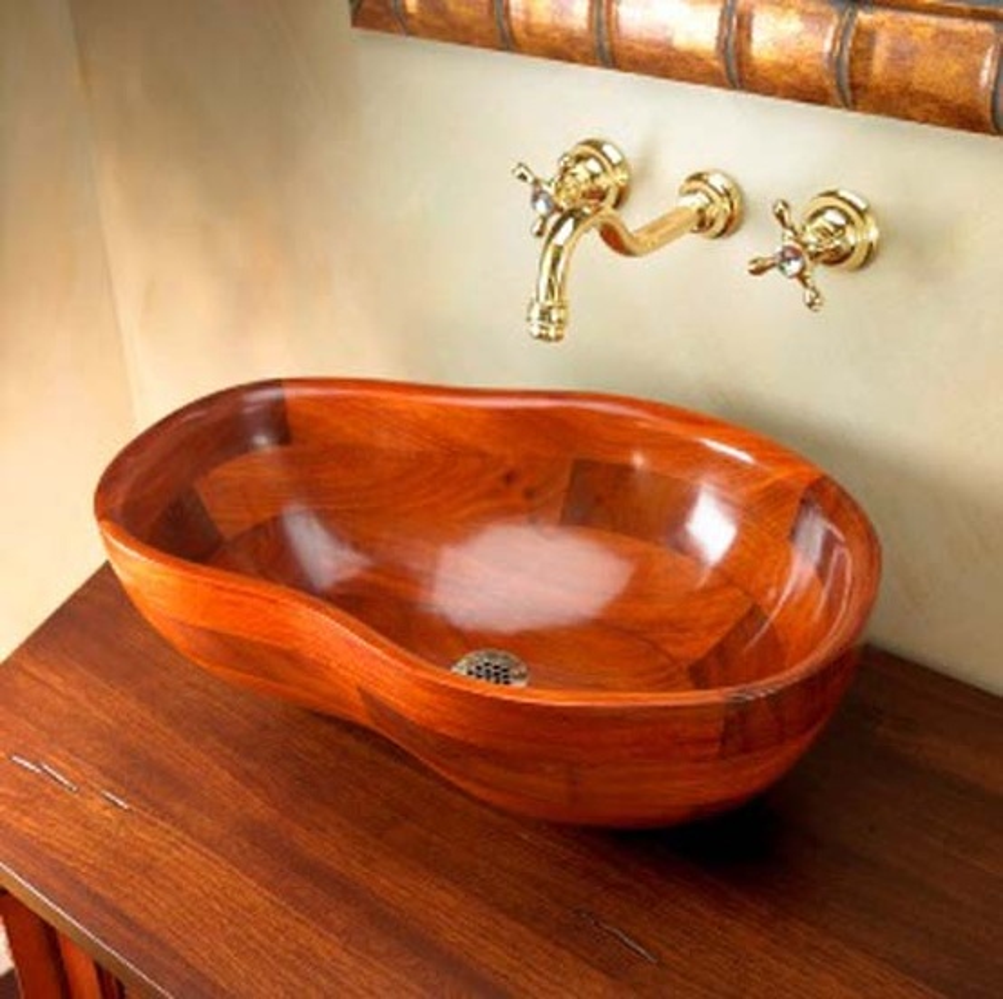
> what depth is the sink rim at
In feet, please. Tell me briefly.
The camera is 4.8 feet from the sink rim.
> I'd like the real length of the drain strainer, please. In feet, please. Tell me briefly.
close to 0.2 feet
